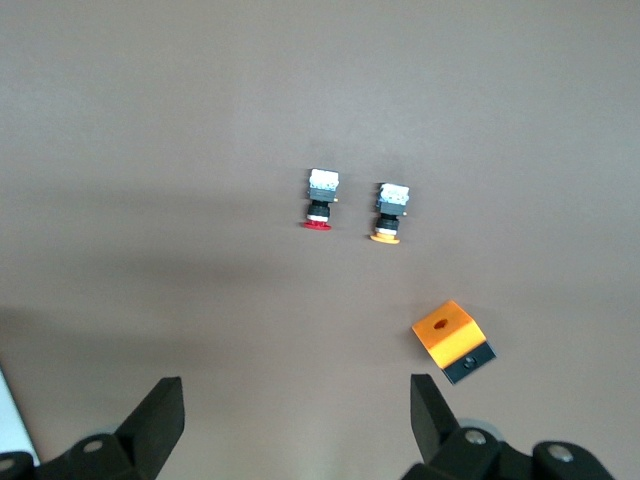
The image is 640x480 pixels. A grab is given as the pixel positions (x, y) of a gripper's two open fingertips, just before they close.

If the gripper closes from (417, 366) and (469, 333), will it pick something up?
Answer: No

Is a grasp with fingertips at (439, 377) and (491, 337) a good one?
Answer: Yes

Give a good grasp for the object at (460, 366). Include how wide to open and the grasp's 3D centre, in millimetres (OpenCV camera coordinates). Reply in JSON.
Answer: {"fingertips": [[427, 362], [482, 325]], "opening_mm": 90, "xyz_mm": [180, 139, 524]}

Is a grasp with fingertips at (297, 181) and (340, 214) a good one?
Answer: Yes

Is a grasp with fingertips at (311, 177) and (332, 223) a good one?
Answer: No

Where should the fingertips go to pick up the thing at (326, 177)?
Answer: [[301, 196], [342, 202]]

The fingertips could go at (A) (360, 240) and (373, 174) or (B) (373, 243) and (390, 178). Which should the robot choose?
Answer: B

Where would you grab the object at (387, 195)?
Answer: [[367, 208], [406, 215]]

